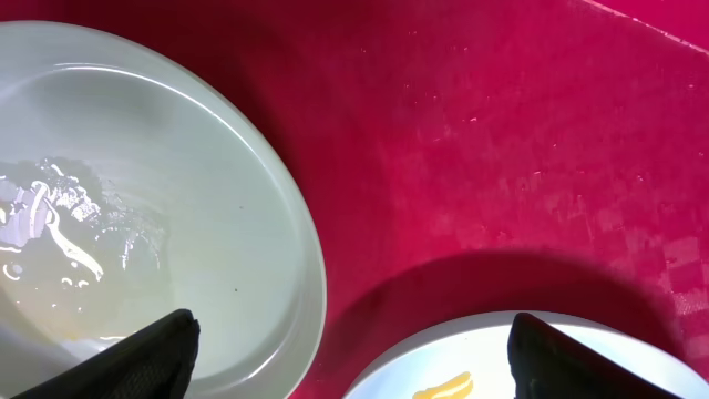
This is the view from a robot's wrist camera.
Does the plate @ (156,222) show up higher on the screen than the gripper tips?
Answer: yes
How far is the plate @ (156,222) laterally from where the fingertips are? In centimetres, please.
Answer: left 8.7 centimetres
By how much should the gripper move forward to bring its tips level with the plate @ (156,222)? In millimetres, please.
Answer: approx. 68 millimetres
